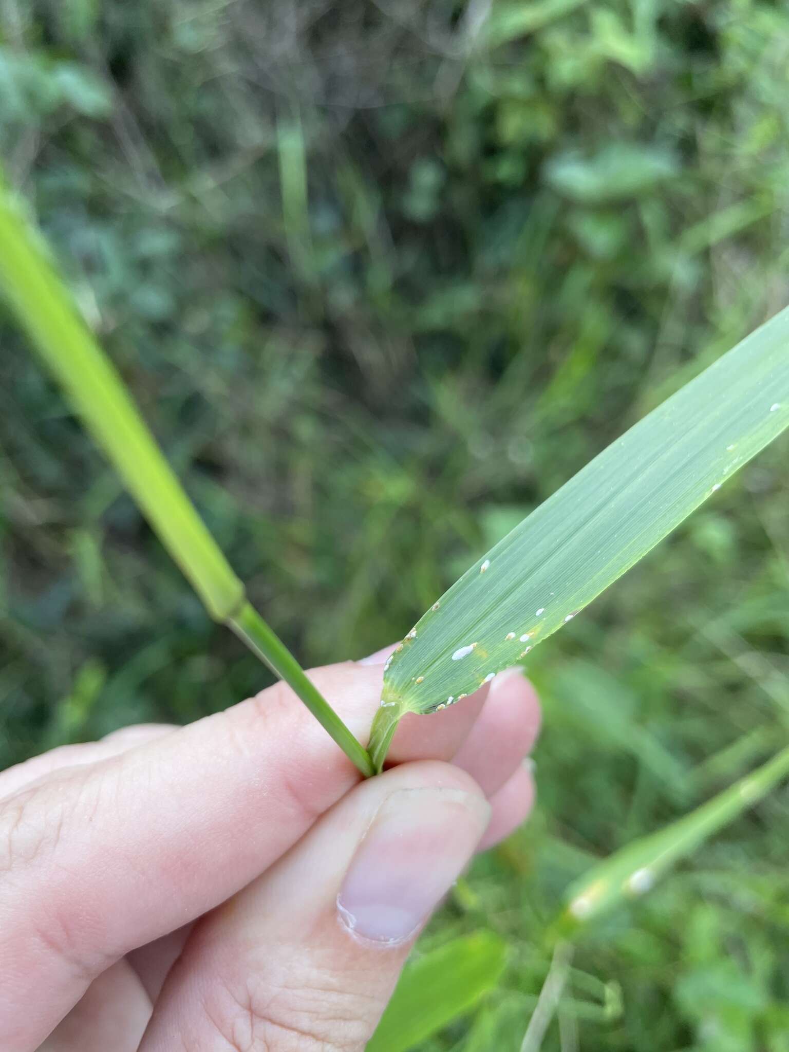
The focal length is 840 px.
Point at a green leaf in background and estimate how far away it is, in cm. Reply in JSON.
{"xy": [609, 172], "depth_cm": 31.3}
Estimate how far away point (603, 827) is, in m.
0.33
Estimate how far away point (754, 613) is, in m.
0.33
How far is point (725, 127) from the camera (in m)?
0.32
